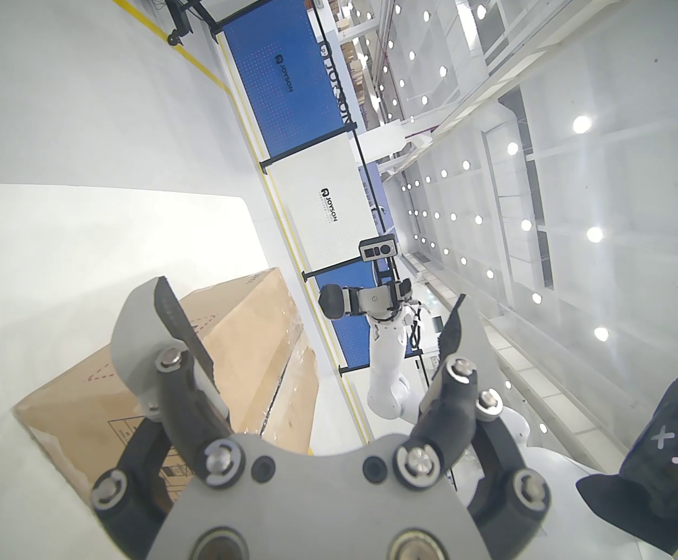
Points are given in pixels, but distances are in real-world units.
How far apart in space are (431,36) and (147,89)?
225.82 inches

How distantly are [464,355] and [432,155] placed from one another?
753.5 cm

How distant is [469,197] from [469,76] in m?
2.296

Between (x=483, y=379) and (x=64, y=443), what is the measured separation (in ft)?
0.987

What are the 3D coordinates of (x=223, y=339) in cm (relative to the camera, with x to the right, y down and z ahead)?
(-10.7, 5.5, 23.5)

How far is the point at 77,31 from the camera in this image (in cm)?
98.4

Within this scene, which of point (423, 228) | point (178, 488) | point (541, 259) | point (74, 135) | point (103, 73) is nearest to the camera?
point (178, 488)

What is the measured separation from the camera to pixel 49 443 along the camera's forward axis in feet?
0.589

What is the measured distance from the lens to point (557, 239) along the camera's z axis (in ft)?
13.577

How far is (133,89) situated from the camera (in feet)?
4.265

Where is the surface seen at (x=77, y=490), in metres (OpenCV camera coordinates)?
(-0.239, 0.193, 0.197)

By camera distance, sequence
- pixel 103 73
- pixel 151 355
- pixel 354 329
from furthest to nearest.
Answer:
1. pixel 354 329
2. pixel 103 73
3. pixel 151 355

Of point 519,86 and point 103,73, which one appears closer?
point 103,73

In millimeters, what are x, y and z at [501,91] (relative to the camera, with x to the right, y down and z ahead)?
(2544, -2952, 4075)

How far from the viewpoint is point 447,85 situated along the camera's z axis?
4.961 m

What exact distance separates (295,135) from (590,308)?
4.806 meters

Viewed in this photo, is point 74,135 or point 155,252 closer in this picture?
point 155,252

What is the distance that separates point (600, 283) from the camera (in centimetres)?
366.0

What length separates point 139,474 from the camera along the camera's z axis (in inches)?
2.56

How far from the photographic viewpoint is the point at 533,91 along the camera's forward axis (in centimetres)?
375.1

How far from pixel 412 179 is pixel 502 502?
7.529 meters

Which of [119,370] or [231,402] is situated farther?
[231,402]

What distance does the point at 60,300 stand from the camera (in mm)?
238
